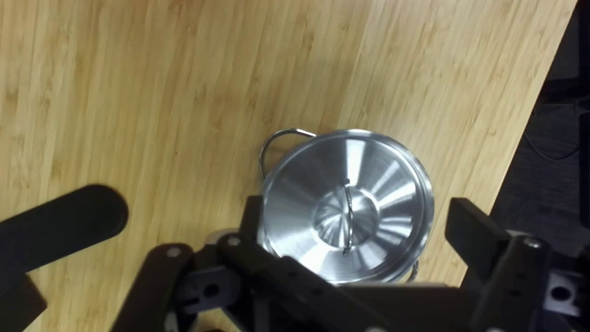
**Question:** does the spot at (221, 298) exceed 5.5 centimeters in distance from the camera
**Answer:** yep

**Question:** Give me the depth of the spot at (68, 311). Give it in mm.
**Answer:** The range from the camera to the spot at (68, 311) is 299 millimeters.

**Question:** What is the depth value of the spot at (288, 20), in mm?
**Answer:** From where the picture was taken, the spot at (288, 20) is about 251 millimeters away.

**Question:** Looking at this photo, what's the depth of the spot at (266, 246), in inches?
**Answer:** In this image, the depth of the spot at (266, 246) is roughly 9 inches.

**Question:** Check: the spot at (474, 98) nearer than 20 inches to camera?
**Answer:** yep

